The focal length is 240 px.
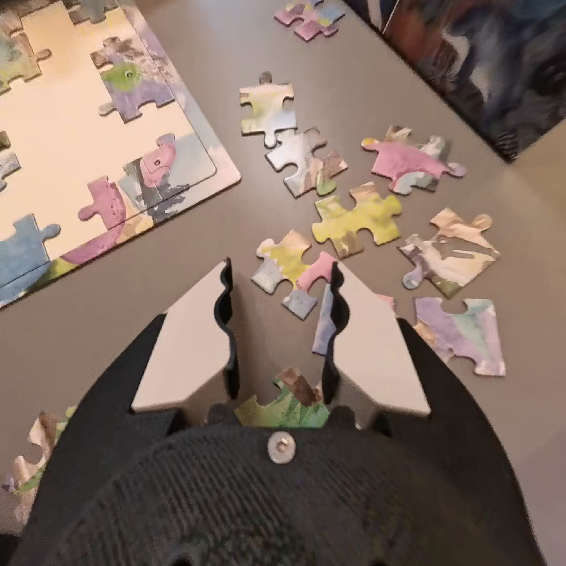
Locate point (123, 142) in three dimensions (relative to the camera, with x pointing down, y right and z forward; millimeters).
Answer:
(-115, -131, 196)

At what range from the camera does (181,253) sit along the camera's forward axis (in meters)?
0.17

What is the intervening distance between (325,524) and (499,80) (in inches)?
9.85

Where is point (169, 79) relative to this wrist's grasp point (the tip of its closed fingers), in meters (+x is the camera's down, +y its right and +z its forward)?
(-0.165, -0.100, 0.056)

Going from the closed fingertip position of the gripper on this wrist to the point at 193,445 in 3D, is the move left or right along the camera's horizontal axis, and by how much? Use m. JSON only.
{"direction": "left", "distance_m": 0.019}

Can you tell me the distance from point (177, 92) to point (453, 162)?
231 mm

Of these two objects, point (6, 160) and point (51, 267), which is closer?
point (51, 267)

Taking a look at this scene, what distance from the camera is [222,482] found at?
4.5 centimetres

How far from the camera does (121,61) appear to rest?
0.709 ft

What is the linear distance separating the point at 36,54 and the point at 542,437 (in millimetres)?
489

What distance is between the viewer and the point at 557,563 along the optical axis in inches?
4.64

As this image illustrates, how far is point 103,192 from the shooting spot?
185 millimetres

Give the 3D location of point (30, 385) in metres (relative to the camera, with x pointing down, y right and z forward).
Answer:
(0.067, -0.164, 0.155)

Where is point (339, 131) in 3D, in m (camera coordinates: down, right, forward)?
(-0.119, 0.044, 0.187)

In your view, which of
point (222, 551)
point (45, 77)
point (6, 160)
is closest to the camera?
point (222, 551)

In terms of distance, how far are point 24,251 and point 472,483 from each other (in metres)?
0.27

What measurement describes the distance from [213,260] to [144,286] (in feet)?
0.17

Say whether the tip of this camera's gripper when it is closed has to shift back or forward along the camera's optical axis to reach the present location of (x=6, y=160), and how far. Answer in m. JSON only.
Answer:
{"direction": "forward", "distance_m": 0.044}

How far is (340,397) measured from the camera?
7.3 centimetres

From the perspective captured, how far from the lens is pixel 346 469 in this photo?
0.05 meters

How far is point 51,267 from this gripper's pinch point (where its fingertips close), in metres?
0.17

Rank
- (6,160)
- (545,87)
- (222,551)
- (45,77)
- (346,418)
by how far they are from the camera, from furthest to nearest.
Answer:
(45,77)
(6,160)
(545,87)
(346,418)
(222,551)

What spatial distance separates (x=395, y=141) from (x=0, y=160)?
1.054 ft

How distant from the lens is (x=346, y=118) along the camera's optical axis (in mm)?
189

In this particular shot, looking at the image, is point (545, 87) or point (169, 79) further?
point (169, 79)

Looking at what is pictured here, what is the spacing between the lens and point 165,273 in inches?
6.60

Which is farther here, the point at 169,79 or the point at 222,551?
the point at 169,79
